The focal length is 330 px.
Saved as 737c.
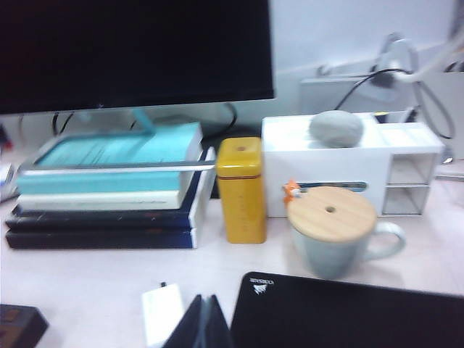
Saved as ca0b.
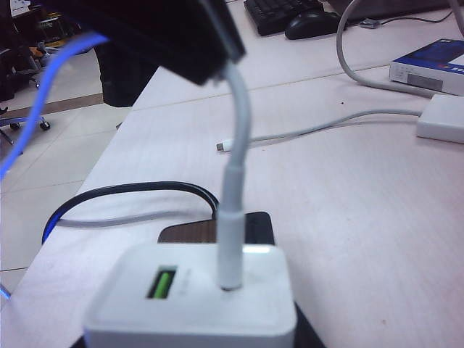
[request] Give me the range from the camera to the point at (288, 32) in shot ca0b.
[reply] 623 mm.
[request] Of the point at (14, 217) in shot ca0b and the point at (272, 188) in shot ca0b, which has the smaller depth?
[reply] The point at (272, 188) in shot ca0b.
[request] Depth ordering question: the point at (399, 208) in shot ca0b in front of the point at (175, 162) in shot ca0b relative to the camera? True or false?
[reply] True.
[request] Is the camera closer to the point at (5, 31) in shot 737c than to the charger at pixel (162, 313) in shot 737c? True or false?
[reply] False.
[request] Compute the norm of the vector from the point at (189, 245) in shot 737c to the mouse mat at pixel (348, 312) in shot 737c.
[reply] 228 mm.
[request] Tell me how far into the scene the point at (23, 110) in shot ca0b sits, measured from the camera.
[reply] 3311 mm.
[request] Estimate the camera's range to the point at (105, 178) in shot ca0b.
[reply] 342 mm.
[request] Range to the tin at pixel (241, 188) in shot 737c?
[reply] 429 mm.
